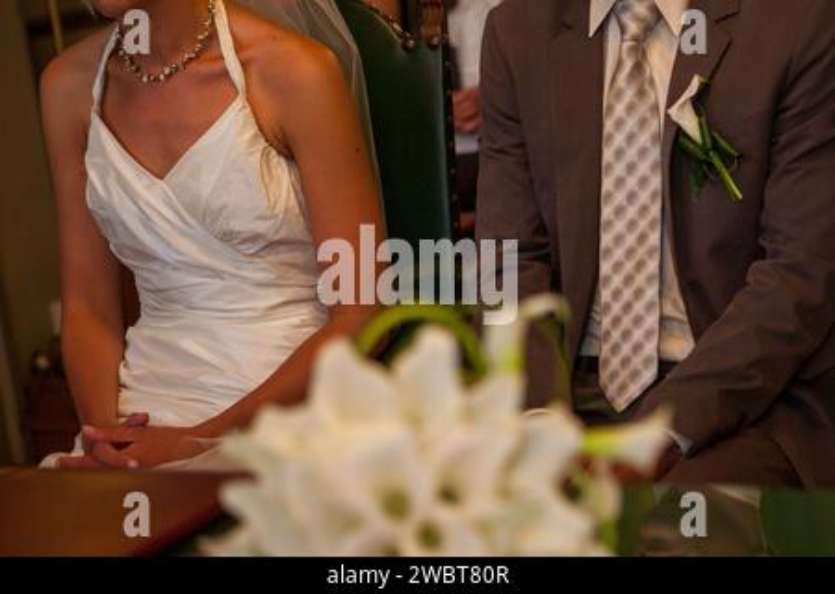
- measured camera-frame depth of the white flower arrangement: 130 centimeters
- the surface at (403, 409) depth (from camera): 132 centimeters
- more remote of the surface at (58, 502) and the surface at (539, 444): The surface at (58, 502)
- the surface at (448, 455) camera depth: 130 centimeters
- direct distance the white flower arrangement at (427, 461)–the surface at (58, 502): 69 centimeters
